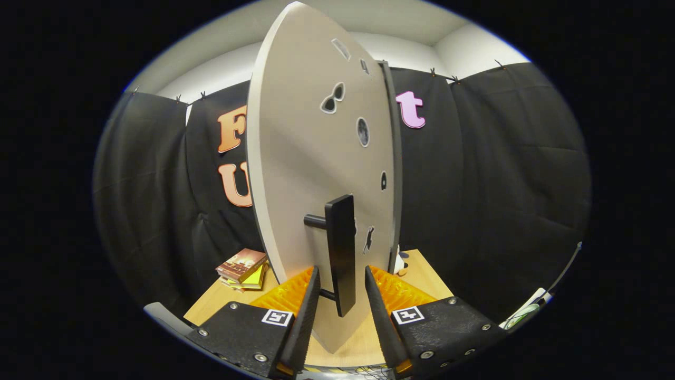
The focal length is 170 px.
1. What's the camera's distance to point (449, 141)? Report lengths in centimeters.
84.6
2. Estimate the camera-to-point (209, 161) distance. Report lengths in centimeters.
82.5
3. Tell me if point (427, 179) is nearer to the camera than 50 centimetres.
no
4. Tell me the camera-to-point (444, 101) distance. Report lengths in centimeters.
78.6
